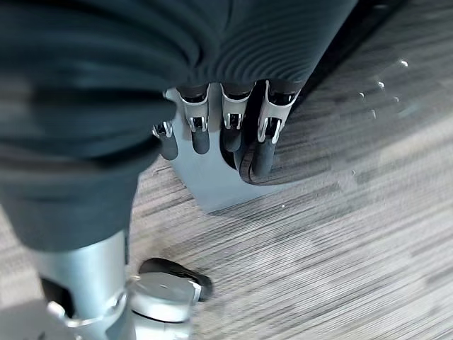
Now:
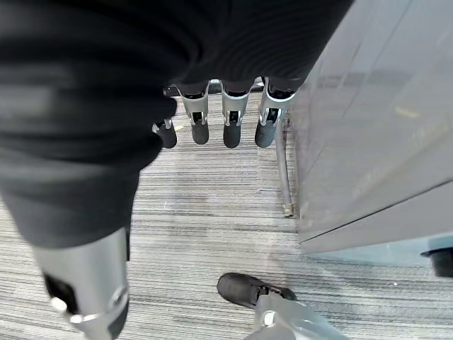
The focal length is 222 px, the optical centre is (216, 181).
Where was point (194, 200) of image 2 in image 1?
hidden
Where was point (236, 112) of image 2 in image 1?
on the gripper
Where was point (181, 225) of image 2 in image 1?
hidden
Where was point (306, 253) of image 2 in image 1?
[211, 207]
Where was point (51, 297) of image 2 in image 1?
on the gripper
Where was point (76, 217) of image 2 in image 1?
on the gripper
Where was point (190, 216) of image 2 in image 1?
hidden
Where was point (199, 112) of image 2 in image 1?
on the gripper
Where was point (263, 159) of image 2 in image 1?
hidden
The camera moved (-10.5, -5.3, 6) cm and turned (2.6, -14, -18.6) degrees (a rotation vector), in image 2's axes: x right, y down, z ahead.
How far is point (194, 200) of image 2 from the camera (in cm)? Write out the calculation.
In image 1: hidden, so can't triangulate
Estimated depth ≈ 61.9 cm
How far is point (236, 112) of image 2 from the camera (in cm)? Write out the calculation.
In image 1: it moves with the camera, so can't triangulate
Estimated depth ≈ 16.4 cm
